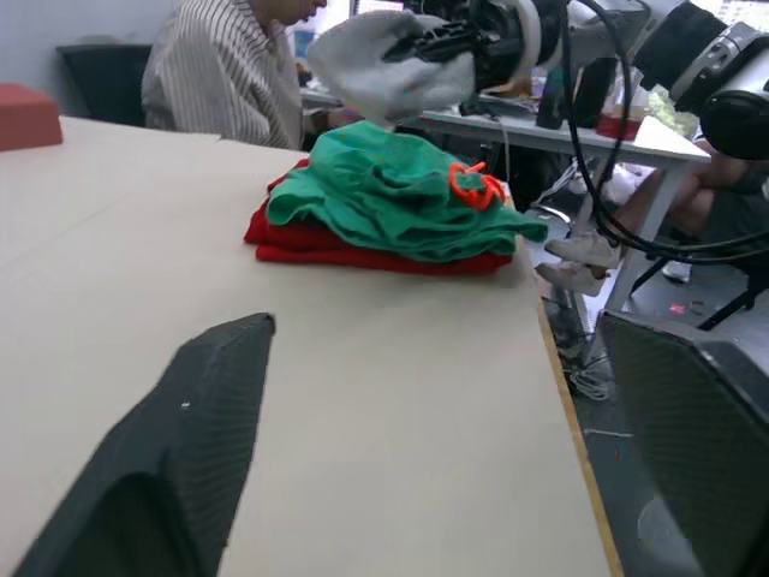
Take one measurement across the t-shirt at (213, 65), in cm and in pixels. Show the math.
True size ~ 30.1 cm
Edge pixels: (152, 56), (296, 79)
Size in pixels = sqrt((296 - 152)**2 + (79 - 56)**2) = 146 px
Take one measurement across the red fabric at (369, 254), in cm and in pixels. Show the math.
True size ~ 18.3 cm
Edge pixels: (249, 227), (459, 275)
Size in pixels = sqrt((459 - 249)**2 + (275 - 227)**2) = 215 px
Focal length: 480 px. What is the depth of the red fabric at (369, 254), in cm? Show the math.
Distance = focal length * true size / size in pixels = 480 * 18.3 / 215 = 40.9 cm
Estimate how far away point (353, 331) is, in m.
0.32
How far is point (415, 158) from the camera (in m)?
0.46
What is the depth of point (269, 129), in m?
0.93
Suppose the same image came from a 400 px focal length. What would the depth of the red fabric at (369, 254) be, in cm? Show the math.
Distance = focal length * true size / size in pixels = 400 * 18.3 / 215 = 34.0 cm
